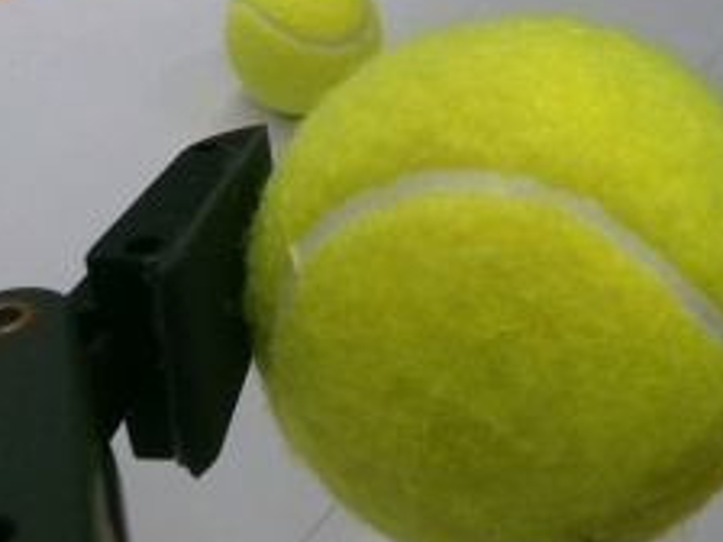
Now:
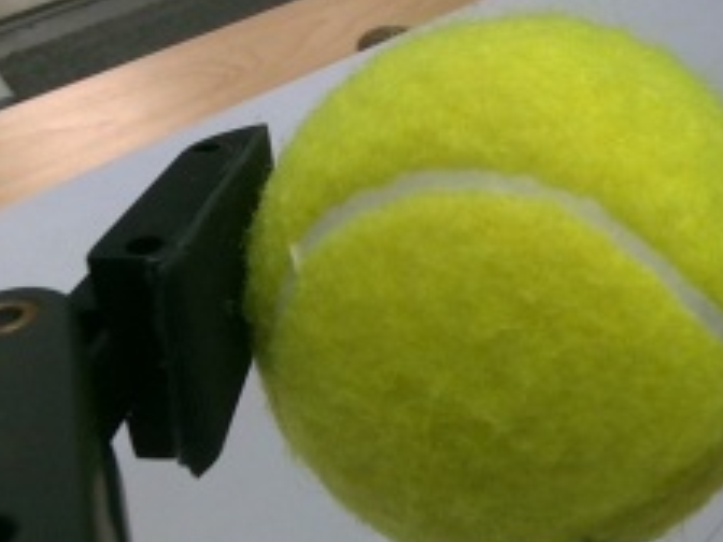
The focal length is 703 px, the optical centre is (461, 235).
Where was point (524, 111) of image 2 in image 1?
moved
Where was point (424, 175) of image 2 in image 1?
moved
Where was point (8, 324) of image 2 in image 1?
on the gripper
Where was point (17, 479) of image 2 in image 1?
on the gripper
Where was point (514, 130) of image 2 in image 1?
moved
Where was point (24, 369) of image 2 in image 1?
on the gripper
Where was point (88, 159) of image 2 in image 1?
out of view
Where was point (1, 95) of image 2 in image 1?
out of view
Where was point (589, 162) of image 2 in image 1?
moved
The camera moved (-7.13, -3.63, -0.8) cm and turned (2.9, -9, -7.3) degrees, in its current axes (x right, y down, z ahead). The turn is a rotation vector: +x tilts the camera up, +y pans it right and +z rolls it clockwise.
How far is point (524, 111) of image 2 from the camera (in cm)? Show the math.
In image 1: it moved, so can't triangulate
Depth ~ 7.5 cm
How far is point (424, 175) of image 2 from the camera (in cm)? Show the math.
In image 1: it moved, so can't triangulate
Depth ~ 7.5 cm
